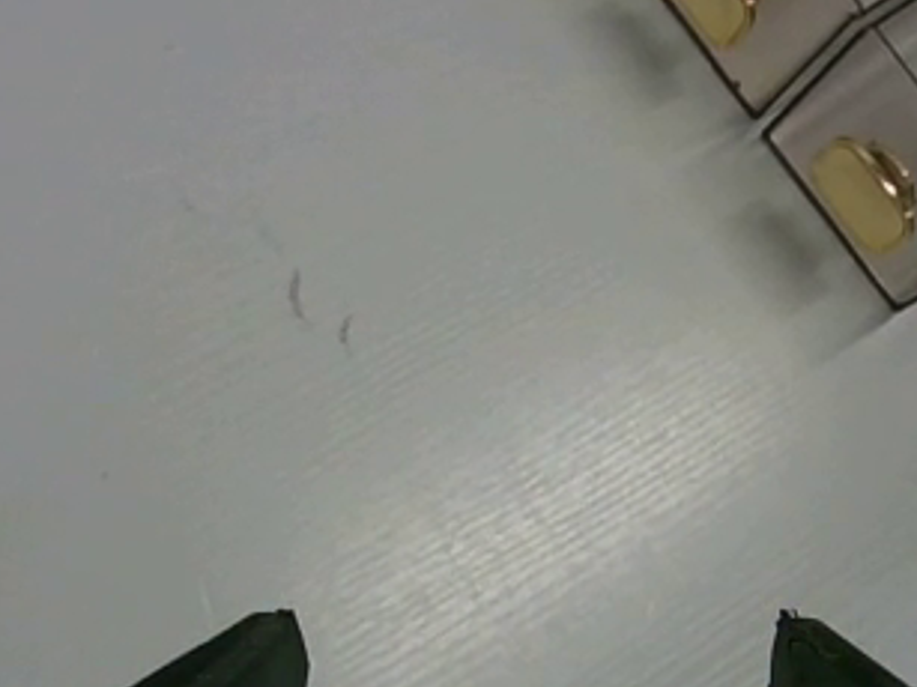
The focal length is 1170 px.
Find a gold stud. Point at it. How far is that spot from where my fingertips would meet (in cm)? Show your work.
Where the fingertips would meet: pixel (525, 646), depth ≈ 14.9 cm
Gold stud: pixel (861, 183), depth ≈ 36.2 cm
Ahead = object depth − fingertip depth = 36.2 − 14.9 = 21.3 cm
Right of the fingertips ≈ 9.5 cm
Down from the fingertips ≈ -11.7 cm
Straight-line distance = √(ahead² + right² + down²) = √(21.3² + 9.5² + (-11.7)²) = 26.1 cm
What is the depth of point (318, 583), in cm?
31.7
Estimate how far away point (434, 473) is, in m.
0.335
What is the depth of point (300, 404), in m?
0.326
